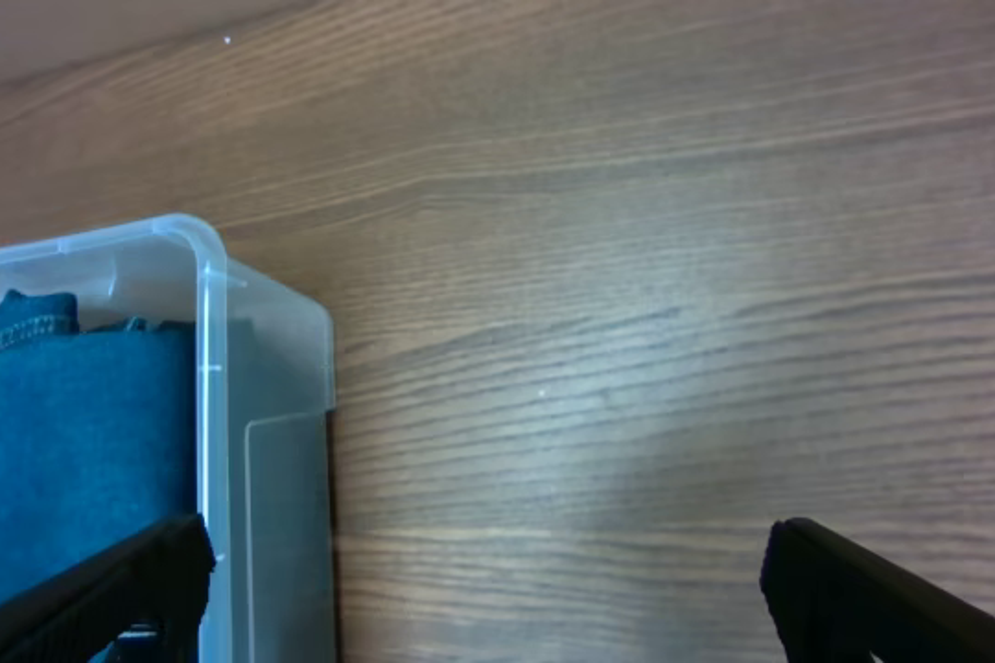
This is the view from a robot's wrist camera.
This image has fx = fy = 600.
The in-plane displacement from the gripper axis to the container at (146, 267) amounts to 18 cm left and 3 cm down.
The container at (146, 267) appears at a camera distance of 31 cm.
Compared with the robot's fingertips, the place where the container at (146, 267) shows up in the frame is higher.
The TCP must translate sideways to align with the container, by 18 cm left.
